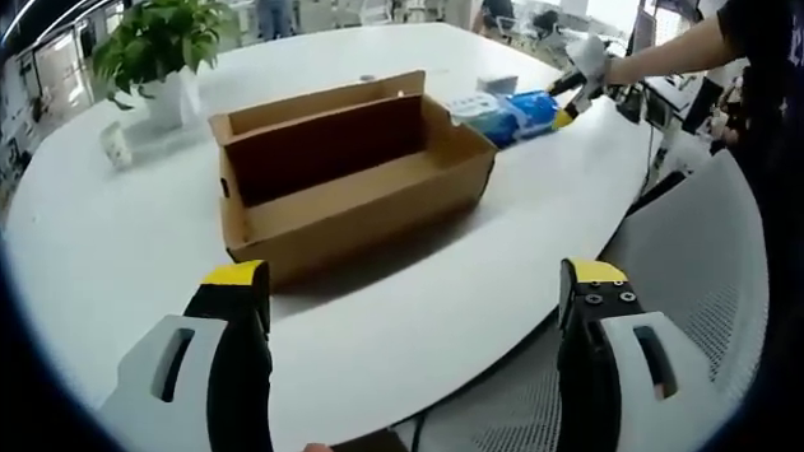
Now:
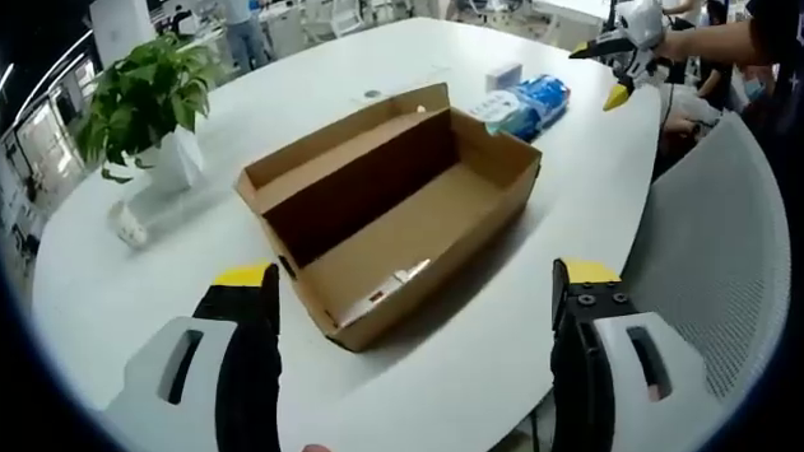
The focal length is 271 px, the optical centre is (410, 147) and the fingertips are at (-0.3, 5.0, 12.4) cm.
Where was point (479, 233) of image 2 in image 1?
[407, 205]
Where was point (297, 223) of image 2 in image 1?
[254, 162]
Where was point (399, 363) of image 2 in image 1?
[307, 312]
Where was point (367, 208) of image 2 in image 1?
[323, 168]
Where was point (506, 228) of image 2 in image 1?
[451, 214]
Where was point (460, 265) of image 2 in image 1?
[393, 231]
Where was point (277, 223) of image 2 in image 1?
[234, 156]
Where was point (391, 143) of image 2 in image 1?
[356, 112]
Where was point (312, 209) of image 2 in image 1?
[270, 153]
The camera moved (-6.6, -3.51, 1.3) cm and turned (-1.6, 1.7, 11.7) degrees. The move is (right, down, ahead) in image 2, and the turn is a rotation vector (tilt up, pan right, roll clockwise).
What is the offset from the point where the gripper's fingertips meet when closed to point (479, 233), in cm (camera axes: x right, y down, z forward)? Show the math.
Same point in image 1: (407, 205)
Lens distortion: small
Corrected for the turn = (407, 205) rotated by (1.6, -1.7, -11.7) degrees = (410, 197)
Shift in x = 410 - 479 = -69 px
Pixels from centre = 410 - 410 = 0 px
Depth = (focal length * move right - pixels from centre * move ahead) / shift = (271 * (-6.6) - 0 * 1.3) / (-69) = (-1788.6 - 0) / (-69) = -1788.6 / (-69) = 25.9 cm
Right of the camera ~ 7.0 cm
Down from the camera ~ 8.7 cm
Offset = (right, down, depth) - fingertips = (7.0, 8.7, 25.9) - (-0.3, 5.0, 12.4) = (7.3, 3.7, 13.5) cm
Would closing now pinch that exact spot? no
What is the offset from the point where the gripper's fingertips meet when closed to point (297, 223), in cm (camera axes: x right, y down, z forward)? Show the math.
Same point in image 1: (254, 162)
Lens distortion: too large to triangulate
Depth by eye ~ 28.1 cm
Right of the camera ~ -12.9 cm
Down from the camera ~ 8.7 cm
Offset = (right, down, depth) - fingertips = (-12.9, 8.7, 28.1) - (-0.3, 5.0, 12.4) = (-12.6, 3.7, 15.7) cm
Would closing now pinch that exact spot? no
